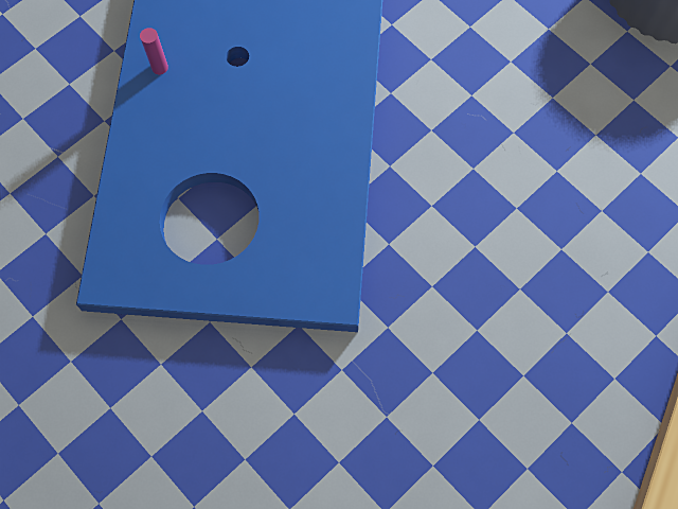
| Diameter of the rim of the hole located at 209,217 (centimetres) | 4 centimetres |
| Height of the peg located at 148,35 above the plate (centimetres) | 2 centimetres |
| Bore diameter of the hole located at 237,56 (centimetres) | 1 centimetre |
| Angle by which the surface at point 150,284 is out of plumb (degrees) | 90° |
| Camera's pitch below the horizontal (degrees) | 70° |
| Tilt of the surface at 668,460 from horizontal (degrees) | 0° |
